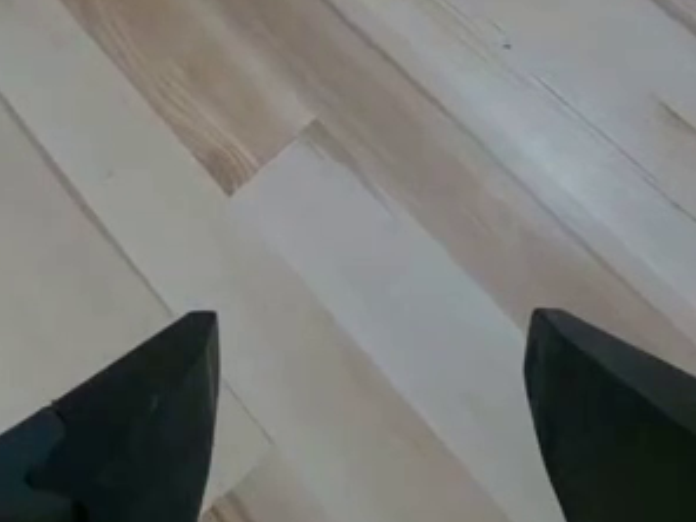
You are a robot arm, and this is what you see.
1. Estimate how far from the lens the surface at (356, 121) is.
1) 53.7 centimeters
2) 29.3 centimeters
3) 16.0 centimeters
2)
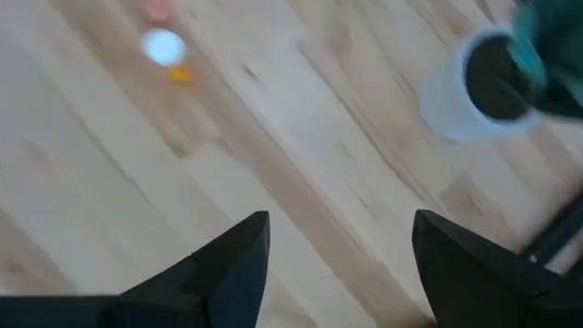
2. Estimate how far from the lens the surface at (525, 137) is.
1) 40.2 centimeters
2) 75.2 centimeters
1)
